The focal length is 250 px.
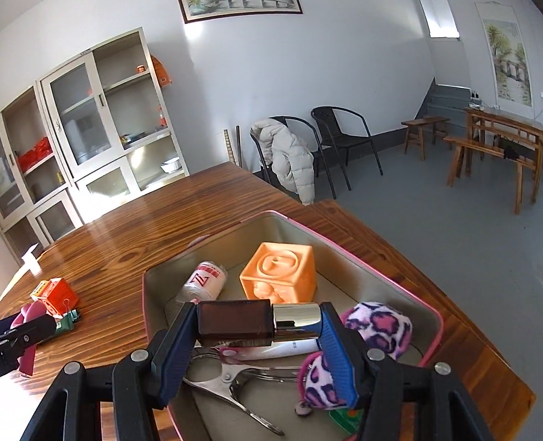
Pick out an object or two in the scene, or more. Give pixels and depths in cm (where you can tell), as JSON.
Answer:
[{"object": "leopard-print pom-pom", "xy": [379, 326], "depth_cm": 13.6}, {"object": "white tube", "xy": [285, 346]}, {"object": "orange cube", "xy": [281, 276], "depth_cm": 20.6}, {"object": "pink tin", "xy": [148, 290]}, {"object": "silver cap", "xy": [297, 322], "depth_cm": 10.3}, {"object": "red-and-white roll", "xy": [204, 284], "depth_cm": 24.1}]

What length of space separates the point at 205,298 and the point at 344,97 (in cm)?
282.7

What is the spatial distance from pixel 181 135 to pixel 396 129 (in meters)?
2.776

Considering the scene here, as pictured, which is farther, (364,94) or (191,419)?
(364,94)

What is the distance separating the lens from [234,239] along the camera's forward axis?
0.301 metres

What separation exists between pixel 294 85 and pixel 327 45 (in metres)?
0.693

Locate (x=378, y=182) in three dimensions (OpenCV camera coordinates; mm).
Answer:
(1018, -376, 2171)

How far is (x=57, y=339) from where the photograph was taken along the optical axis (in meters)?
0.235

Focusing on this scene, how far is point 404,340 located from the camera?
5.12 inches

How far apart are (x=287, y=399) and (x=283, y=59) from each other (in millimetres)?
2537

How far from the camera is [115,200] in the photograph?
154.0 cm

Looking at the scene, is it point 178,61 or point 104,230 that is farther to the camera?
point 178,61

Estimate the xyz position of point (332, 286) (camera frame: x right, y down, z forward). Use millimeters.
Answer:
(66, 70, 250)

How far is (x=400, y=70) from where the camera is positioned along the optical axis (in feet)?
8.747

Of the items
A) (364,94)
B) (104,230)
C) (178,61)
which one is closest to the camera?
(104,230)

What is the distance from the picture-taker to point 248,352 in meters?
0.181

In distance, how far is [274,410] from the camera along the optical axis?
0.144 metres

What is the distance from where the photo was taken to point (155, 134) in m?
1.490
